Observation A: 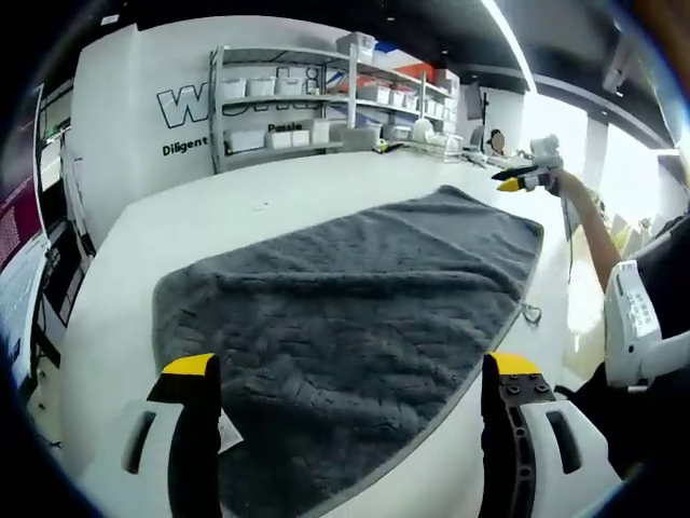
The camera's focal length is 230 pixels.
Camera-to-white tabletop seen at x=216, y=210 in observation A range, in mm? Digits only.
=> 474
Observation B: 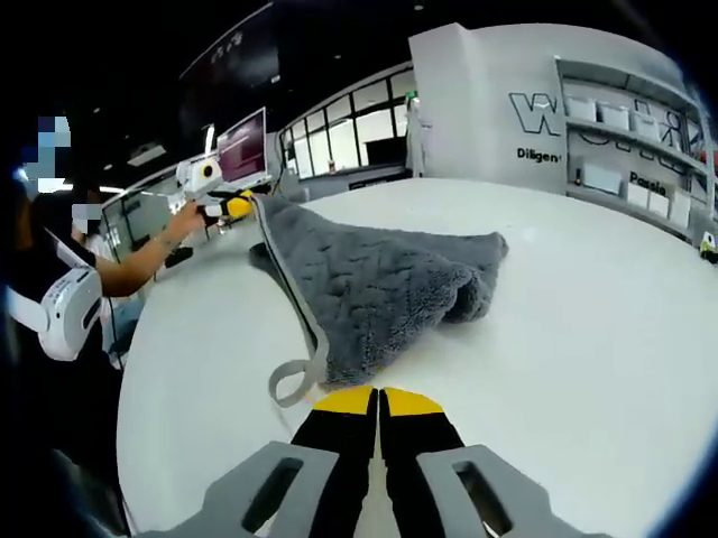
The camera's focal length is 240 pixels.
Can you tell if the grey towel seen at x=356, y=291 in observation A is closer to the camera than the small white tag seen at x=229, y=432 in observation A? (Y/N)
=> N
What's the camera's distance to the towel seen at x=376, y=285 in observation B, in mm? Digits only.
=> 184
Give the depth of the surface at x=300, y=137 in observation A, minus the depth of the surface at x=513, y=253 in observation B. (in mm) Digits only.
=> 2085
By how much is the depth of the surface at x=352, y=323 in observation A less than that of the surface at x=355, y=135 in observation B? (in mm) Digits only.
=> 3941
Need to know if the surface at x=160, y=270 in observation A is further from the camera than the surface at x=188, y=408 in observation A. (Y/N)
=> Y
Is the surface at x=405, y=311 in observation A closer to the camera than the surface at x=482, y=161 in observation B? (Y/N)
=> Y
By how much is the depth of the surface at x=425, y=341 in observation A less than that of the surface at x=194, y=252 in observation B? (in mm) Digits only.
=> 352
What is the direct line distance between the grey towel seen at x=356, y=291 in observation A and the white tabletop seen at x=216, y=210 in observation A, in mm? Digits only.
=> 429
